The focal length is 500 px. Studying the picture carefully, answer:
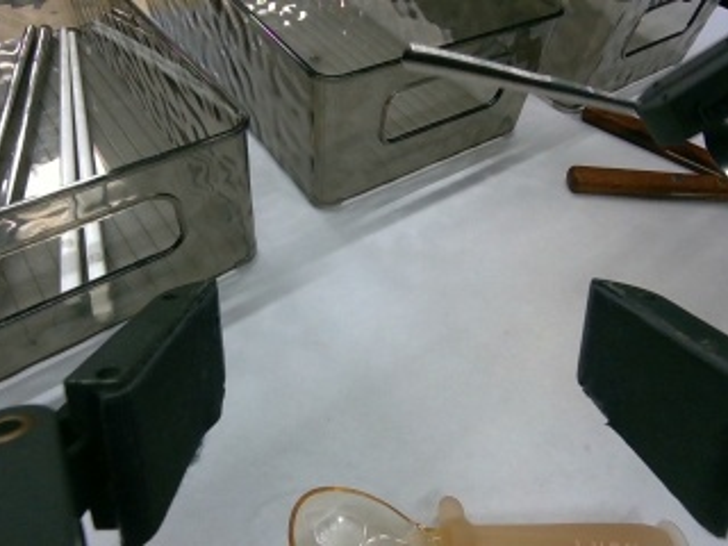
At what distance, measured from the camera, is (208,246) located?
208mm

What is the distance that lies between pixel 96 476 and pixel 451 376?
159 millimetres

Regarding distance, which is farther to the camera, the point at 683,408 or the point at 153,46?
the point at 153,46

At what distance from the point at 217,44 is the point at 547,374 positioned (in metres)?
0.250

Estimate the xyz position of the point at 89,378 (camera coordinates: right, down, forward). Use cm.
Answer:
(-3.6, 1.4, 6.4)

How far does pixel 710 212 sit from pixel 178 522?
0.313m

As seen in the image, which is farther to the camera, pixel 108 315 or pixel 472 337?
pixel 472 337

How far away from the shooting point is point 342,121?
0.221 m

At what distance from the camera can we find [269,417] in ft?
0.622

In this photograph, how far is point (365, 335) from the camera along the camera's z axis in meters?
0.216

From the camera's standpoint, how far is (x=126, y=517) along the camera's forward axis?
6.7 centimetres

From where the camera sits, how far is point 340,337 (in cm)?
21.4

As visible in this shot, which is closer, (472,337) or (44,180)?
(472,337)

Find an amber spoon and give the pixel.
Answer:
(474, 531)

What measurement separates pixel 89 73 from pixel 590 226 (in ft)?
1.052

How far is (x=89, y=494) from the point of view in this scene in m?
0.065

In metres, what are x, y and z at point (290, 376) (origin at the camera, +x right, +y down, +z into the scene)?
(-0.030, 0.042, 0.201)

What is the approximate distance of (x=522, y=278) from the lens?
9.58 inches
